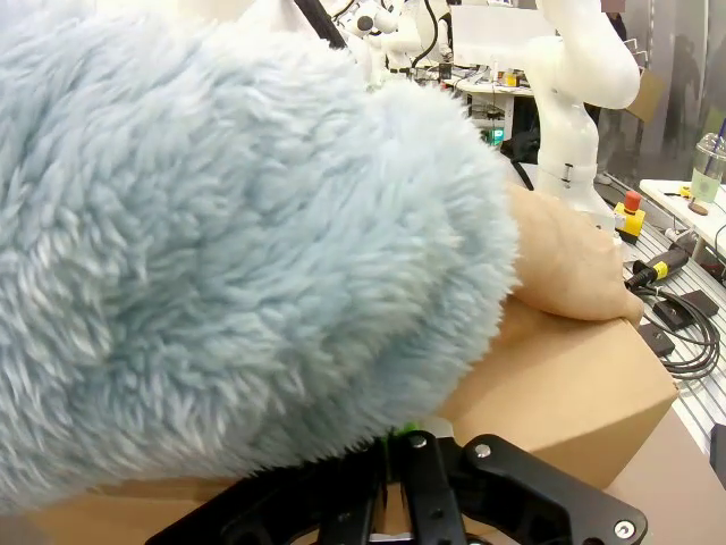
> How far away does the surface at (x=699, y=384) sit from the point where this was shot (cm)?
44.4 centimeters
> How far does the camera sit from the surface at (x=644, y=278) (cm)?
59.8 centimeters
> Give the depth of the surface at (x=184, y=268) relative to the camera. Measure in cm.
6.6 centimeters
